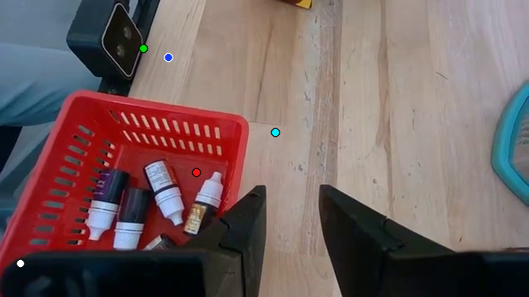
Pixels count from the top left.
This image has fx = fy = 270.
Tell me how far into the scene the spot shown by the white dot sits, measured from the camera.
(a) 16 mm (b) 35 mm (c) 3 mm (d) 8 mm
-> (b)
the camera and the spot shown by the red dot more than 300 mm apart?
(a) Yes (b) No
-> (b)
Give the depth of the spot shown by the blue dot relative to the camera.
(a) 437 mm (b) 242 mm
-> (b)
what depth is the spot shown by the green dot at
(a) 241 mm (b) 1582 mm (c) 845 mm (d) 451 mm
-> (a)
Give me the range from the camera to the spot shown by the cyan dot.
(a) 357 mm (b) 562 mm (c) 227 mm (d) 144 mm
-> (c)
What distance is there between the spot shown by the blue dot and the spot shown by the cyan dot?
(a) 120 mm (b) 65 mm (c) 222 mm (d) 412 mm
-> (a)
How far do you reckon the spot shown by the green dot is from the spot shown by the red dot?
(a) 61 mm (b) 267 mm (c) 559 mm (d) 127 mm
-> (d)
